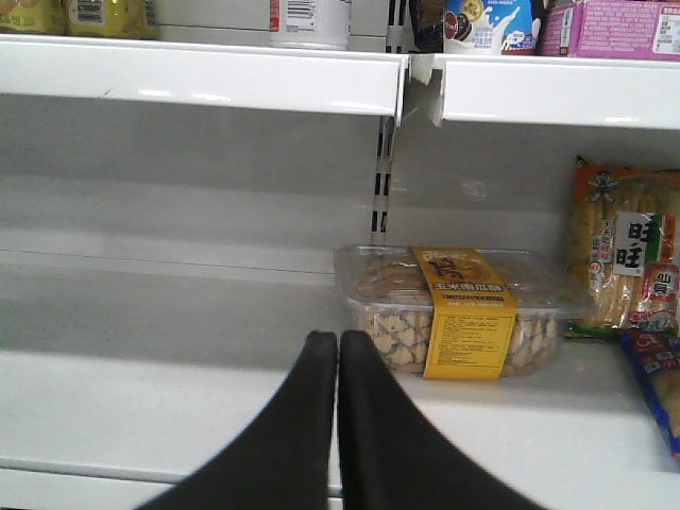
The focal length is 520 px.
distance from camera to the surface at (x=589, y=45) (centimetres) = 33.4
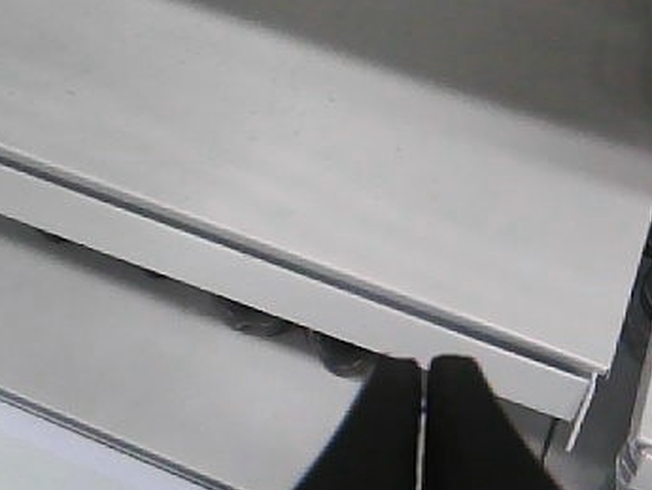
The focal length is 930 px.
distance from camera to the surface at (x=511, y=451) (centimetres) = 9.2
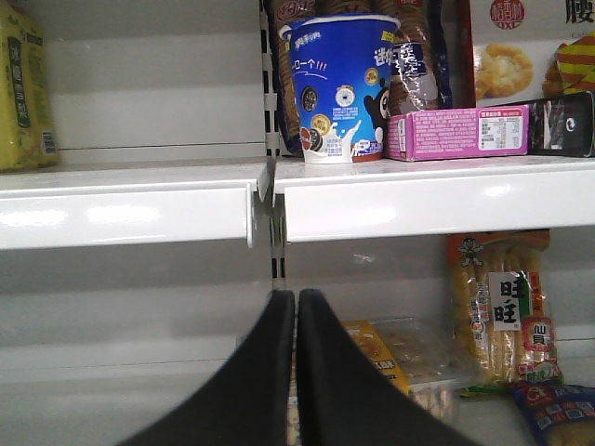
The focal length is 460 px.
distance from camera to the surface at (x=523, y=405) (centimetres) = 51.3
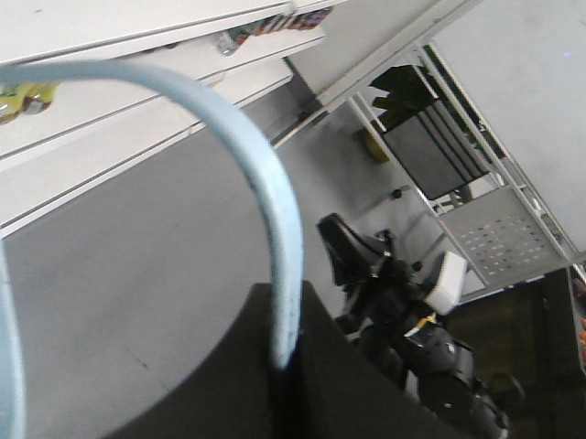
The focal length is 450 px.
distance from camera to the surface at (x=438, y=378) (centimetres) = 50.6
